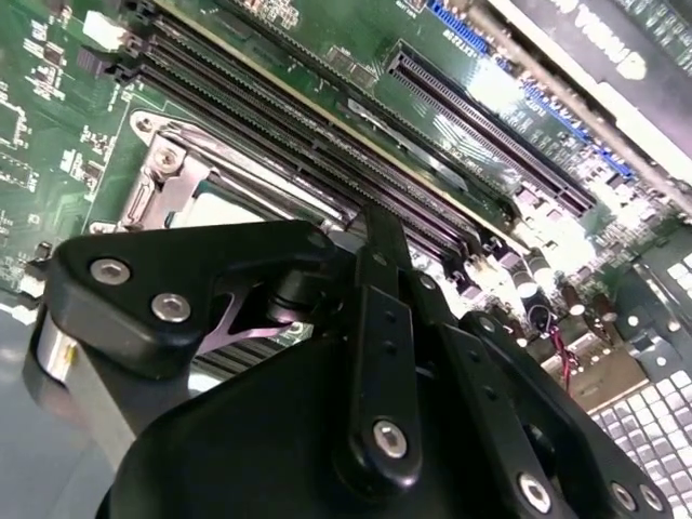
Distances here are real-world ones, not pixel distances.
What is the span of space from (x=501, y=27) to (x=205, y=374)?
0.699 feet

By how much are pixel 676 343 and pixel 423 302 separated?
0.399 feet

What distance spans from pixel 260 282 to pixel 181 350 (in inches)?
1.41

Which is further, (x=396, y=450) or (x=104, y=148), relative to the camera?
(x=104, y=148)

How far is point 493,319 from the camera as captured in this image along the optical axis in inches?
4.98

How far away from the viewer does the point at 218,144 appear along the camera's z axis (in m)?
0.151

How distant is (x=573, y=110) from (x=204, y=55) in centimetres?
10.9

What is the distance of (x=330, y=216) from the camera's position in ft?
0.552

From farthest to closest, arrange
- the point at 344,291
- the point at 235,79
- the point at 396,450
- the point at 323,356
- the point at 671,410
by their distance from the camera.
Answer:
the point at 671,410 > the point at 235,79 > the point at 344,291 > the point at 323,356 > the point at 396,450

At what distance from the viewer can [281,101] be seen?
0.140m

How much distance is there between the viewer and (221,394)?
68 mm

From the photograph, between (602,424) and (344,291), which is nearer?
(344,291)

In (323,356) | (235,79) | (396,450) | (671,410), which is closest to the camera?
(396,450)

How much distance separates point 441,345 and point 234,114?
0.103m

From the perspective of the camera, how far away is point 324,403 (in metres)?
0.075

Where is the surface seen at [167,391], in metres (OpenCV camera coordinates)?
(-0.031, 0.023, 0.073)

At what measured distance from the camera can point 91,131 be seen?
0.153 metres

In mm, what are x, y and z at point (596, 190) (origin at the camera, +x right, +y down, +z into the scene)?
(95, -25, 160)

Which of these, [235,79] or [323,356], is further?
[235,79]

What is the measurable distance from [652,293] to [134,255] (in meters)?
0.187

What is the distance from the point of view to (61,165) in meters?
0.161

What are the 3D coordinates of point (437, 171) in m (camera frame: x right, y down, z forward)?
(0.029, -0.027, 0.135)

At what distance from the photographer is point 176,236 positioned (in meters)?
0.091
